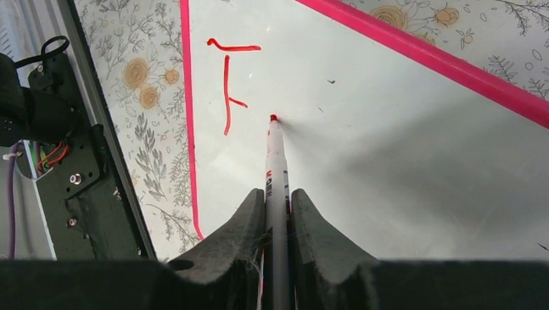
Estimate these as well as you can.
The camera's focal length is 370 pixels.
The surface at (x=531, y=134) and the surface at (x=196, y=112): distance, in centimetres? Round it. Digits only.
18
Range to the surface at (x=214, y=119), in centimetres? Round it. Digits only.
23
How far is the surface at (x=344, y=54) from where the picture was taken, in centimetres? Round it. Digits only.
15
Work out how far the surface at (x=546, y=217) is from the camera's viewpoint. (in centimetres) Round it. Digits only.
13
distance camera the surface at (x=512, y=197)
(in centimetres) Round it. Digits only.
13
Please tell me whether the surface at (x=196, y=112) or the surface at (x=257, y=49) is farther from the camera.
surface at (x=196, y=112)
